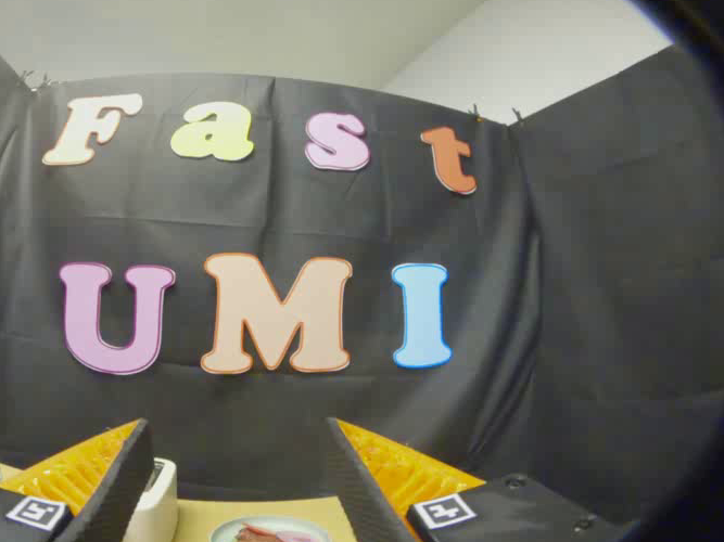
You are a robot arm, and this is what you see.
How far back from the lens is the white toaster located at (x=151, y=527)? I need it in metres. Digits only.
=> 0.284
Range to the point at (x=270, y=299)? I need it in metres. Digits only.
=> 0.823
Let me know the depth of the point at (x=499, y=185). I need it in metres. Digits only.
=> 1.123
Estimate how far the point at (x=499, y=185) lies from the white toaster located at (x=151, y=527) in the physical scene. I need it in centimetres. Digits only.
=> 132.1
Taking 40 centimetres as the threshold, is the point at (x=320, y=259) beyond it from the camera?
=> Yes.
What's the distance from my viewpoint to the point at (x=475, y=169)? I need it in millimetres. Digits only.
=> 1145
